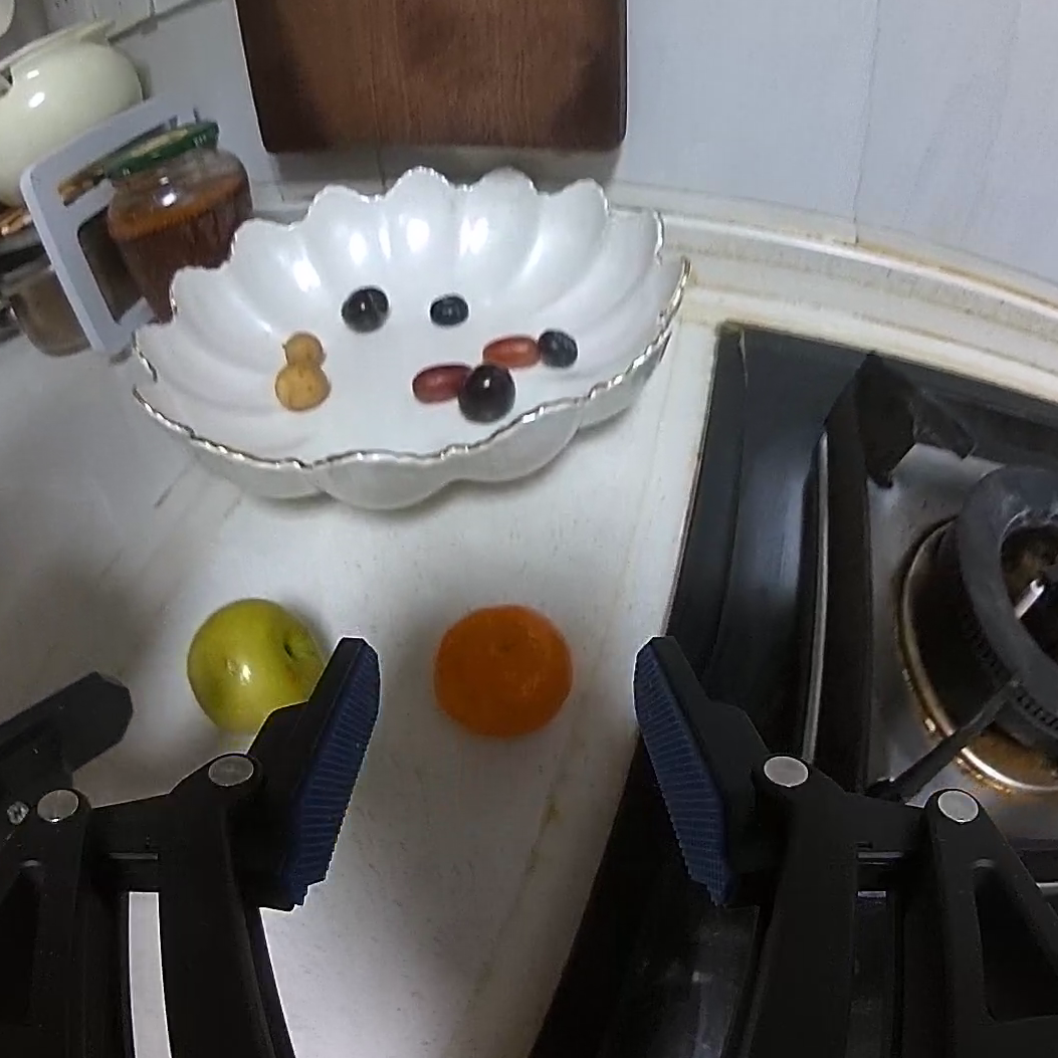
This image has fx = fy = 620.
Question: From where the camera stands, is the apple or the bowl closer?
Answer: apple

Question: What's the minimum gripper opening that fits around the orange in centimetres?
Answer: 4.5

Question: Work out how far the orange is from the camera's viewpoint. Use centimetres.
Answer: 18.3

